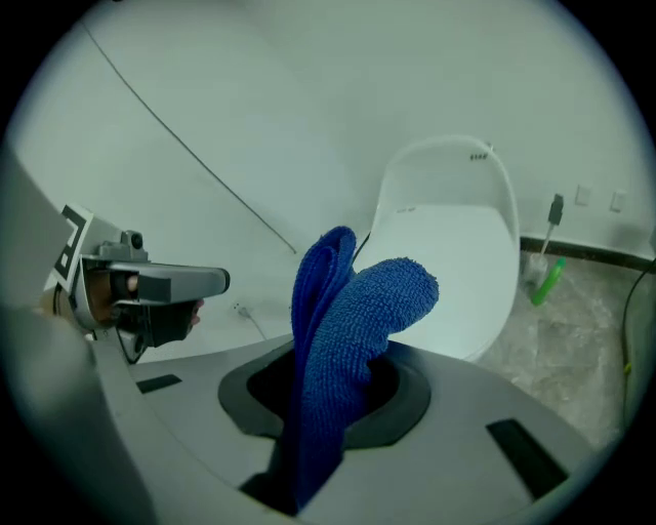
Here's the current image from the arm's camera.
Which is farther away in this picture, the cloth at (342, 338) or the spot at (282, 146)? The spot at (282, 146).
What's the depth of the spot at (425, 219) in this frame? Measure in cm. Approximately 37.9 centimetres.
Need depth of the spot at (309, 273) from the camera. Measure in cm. Approximately 9.2 centimetres.
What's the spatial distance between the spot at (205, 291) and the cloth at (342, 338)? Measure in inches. Approximately 5.5 inches.
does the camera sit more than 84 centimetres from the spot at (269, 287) Nope.
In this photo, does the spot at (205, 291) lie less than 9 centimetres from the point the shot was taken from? Nope.
